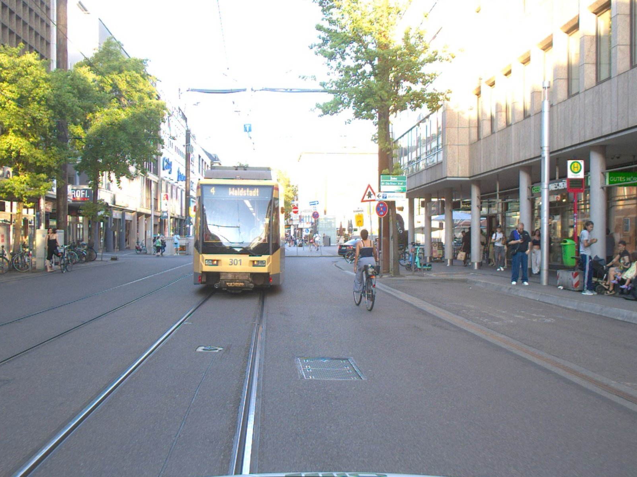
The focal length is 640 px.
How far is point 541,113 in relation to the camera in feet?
68.7

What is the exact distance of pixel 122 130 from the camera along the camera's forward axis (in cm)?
3414

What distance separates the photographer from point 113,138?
33.5 m

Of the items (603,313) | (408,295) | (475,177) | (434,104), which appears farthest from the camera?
(475,177)

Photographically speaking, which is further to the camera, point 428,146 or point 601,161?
point 428,146

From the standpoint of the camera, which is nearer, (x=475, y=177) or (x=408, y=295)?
(x=408, y=295)

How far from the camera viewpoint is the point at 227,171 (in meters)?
17.2

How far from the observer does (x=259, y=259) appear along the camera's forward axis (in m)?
16.0

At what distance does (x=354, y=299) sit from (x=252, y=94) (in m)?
15.3

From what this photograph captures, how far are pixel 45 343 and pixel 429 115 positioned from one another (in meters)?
25.8

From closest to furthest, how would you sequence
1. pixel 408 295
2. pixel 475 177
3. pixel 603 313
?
1. pixel 603 313
2. pixel 408 295
3. pixel 475 177

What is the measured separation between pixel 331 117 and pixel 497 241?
28.4 feet

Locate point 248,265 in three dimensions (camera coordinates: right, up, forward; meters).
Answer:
(-1.73, -0.65, 15.89)

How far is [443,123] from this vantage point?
28.7 meters

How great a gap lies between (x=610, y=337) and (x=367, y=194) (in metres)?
17.1

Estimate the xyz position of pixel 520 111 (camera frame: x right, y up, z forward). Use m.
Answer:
(7.19, 4.31, 23.12)

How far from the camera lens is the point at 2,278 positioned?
22.4 m

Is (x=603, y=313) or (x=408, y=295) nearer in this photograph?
(x=603, y=313)

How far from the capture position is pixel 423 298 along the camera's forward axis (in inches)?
675

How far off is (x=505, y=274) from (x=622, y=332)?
13736 mm

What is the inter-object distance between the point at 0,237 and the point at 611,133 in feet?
101

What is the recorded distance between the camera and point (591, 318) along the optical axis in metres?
12.6

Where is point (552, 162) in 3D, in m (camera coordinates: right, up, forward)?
(8.07, 2.49, 22.34)
